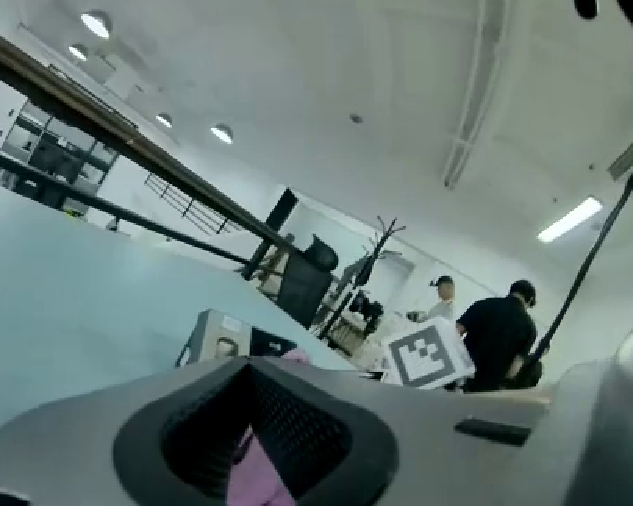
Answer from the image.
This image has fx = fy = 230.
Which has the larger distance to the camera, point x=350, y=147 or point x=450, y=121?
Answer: Point x=350, y=147
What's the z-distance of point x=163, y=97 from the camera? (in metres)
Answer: 4.53 metres
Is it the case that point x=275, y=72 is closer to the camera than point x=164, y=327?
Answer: No
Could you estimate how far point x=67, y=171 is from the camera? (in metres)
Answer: 3.96 metres
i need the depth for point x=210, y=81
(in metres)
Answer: 3.85 metres
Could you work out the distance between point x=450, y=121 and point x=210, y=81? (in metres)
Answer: 4.48 metres
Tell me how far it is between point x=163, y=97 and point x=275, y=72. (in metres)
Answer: 3.71 metres
